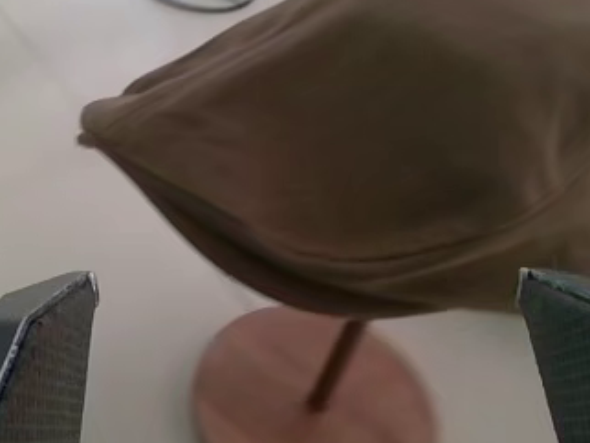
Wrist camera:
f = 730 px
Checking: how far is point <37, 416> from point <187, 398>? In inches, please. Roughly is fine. Around 14 inches.
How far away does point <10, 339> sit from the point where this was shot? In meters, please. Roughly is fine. The camera is 0.07 meters from point <10, 339>.
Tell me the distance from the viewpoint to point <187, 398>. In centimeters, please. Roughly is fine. Point <187, 398> sits about 41 centimeters away.
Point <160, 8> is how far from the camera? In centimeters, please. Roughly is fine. That's 72 centimeters.
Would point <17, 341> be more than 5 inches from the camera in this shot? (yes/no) No
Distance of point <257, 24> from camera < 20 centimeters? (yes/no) No
